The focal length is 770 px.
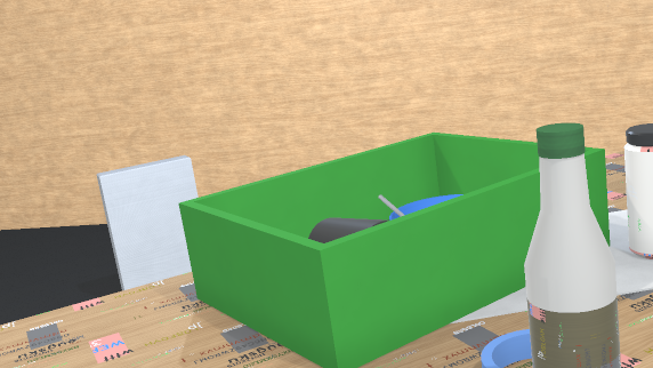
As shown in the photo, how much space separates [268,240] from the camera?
738 mm

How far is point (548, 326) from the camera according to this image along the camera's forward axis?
49.5 cm

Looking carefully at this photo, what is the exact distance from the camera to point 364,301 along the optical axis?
0.69 meters

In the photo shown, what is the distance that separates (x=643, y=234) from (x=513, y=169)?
7.95 inches

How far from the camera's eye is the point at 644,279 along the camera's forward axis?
31.02 inches

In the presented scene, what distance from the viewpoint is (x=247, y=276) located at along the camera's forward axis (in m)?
0.80

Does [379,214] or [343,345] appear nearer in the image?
[343,345]

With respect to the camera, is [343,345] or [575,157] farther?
[343,345]

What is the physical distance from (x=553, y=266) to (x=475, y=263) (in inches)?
11.30

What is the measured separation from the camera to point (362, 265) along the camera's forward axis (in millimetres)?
689

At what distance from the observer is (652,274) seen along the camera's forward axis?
2.612 feet

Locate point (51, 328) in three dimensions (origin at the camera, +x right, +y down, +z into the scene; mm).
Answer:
(-318, 168, 920)

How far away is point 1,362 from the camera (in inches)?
33.26

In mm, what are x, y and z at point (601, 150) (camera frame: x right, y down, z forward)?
(317, -39, 864)

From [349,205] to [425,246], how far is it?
1.016ft

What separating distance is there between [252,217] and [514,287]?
1.087 feet
